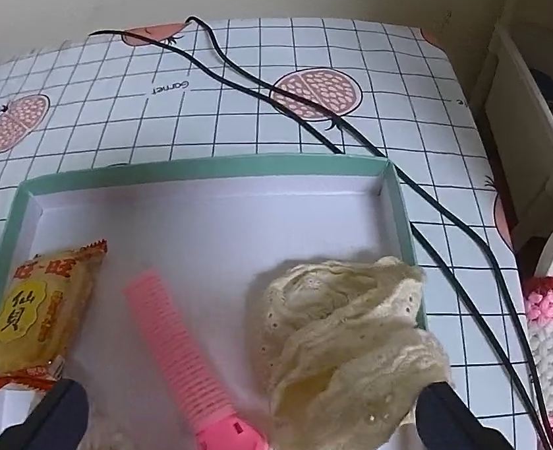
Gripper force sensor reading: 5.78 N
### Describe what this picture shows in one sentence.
A shallow box with a green rim sits on a grid-patterned tablecloth printed with fruit, holding a wrapped snack, a ridged pink object and a crumpled cream lacy cloth item, with black cords lying behind and beside it.

### Which one is more in the foreground, the yellow snack packet at [44, 315] or pixel [310, 164]?
the yellow snack packet at [44, 315]

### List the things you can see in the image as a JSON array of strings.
["green-rimmed box", "wrapped snack packet", "ridged pink object", "cream lacy fabric item", "black cords", "grid-patterned tablecloth with fruit prints", "dark gripper tips"]

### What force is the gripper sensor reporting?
5.78 N

### Which one is farther, camera-wise: the pink comb at [186, 361] or the green-rimmed tray at [14, 223]?
the green-rimmed tray

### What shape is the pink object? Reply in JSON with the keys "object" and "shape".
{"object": "pink object", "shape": "long and narrow"}

### Which is closer: pixel [522, 299], pixel [127, 150]?
pixel [522, 299]

